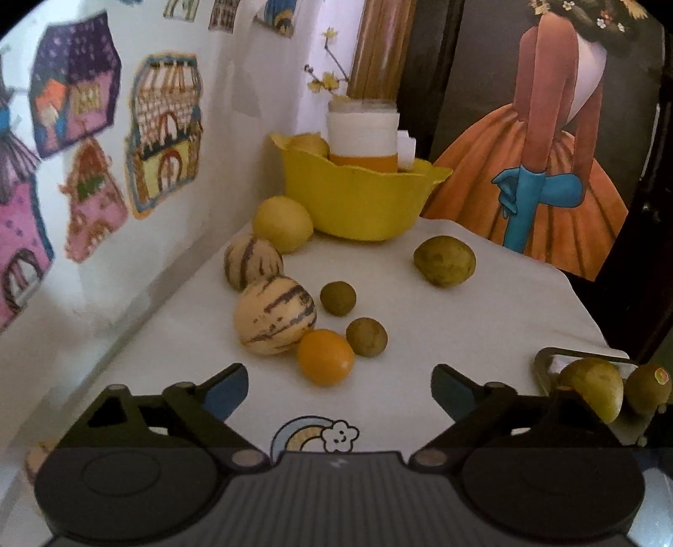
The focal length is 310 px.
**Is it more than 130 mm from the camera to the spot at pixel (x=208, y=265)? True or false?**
True.

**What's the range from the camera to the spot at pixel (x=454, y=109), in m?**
0.554

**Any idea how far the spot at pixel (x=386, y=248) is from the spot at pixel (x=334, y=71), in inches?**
9.7

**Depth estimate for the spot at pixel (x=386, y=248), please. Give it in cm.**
36.7

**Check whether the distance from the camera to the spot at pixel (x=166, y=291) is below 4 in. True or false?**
False.

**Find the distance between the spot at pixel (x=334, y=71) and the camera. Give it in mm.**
335

